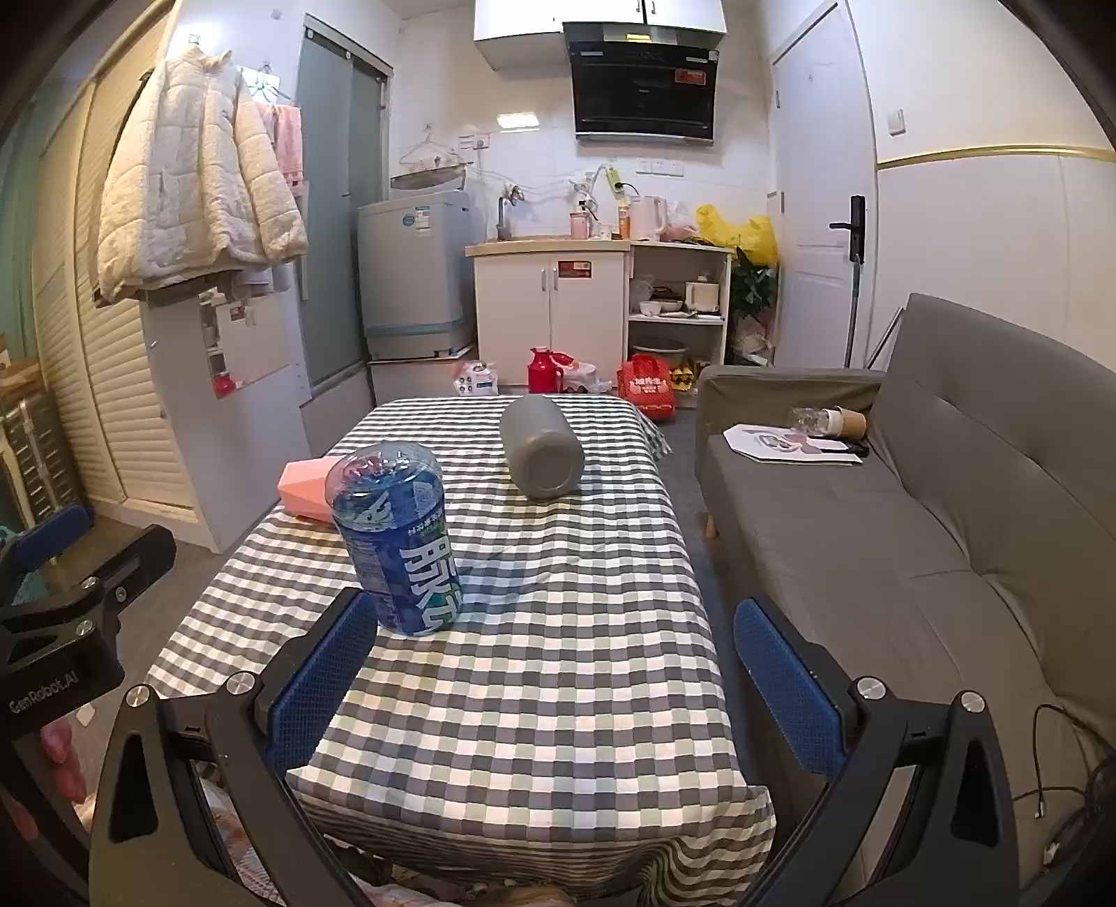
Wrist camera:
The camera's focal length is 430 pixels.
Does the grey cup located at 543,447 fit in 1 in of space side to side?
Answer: no
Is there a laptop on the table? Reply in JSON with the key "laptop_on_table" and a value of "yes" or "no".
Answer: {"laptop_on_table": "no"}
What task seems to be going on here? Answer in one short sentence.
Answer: Grippers seem to be about to pick up or move the objects on the table.
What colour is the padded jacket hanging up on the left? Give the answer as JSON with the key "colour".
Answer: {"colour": "cream"}
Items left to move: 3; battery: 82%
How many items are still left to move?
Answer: 3 items
